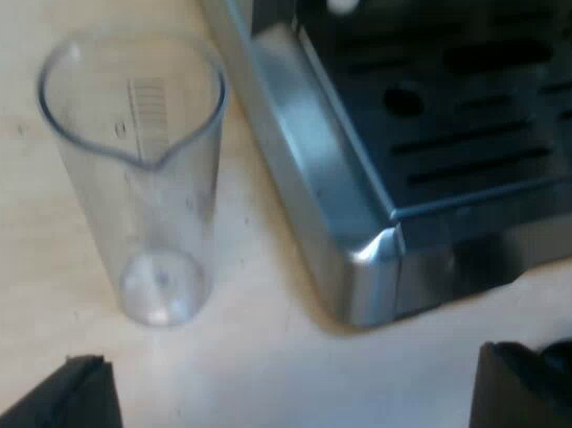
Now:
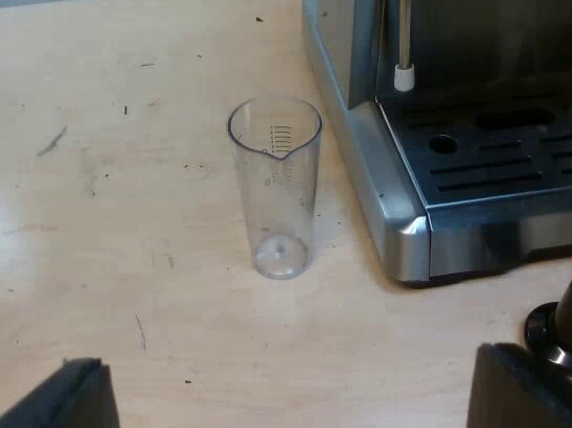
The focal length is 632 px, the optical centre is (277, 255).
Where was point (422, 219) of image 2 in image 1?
[388, 235]
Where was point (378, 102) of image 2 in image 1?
[298, 25]
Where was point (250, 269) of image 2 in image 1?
[113, 313]
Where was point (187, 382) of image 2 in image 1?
out of view
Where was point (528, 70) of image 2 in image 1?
out of view
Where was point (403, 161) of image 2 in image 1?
[346, 132]
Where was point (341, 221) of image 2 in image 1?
[249, 218]
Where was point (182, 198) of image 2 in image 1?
out of view
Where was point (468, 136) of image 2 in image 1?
[438, 86]
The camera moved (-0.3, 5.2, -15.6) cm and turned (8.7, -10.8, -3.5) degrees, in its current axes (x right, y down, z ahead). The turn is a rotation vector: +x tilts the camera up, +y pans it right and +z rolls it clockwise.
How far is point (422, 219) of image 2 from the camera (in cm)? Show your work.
Match in image 1: (388, 235)
Lens distortion: small
With the camera's turn undone = (388, 235) rotated by (-8.7, 10.8, 3.5) degrees = (516, 344)
Disparity in y = 344 − 219 = 125 px
Pixels from centre = 344 − 255 = 89 px
Depth = (focal length × move down − pixels from centre × move ahead) / disparity = (632 × 5.2 − 89 × (-15.6)) / 125 = (3286.4 − (-1388.4)) / 125 = 4674.8 / 125 = 37.4 cm
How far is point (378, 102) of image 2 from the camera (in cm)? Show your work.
Match in image 1: (298, 25)
Lens distortion: small
With the camera's turn undone = (298, 25) rotated by (-8.7, 10.8, 3.5) degrees = (427, 130)
Disparity in x = 427 − 378 = 49 px
Pixels from centre = 427 − 277 = 150 px
Depth = (focal length × move right − pixels from centre × move ahead) / disparity = (632 × (-0.3) − 150 × (-15.6)) / 49 = (-189.6 − (-2340)) / 49 = 2150.4 / 49 = 43.9 cm
